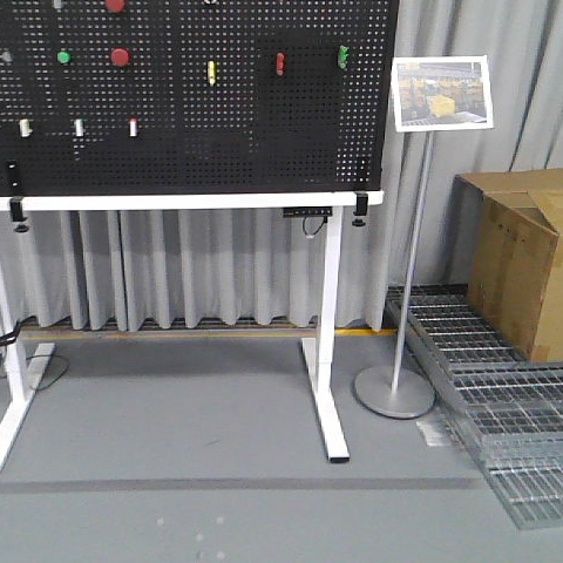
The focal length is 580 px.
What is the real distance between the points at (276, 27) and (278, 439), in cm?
123.3
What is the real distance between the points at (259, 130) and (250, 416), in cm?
98.4
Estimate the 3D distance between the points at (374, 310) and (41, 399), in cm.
135.3
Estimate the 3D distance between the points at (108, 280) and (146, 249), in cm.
21.2
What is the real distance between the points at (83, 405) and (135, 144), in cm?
105.4
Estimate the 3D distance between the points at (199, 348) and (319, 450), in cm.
68.3
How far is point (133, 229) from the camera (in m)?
2.226
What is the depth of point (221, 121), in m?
1.390
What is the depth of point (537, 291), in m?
1.799
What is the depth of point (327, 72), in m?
1.350
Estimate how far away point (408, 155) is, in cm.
218.2
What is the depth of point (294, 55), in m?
1.356
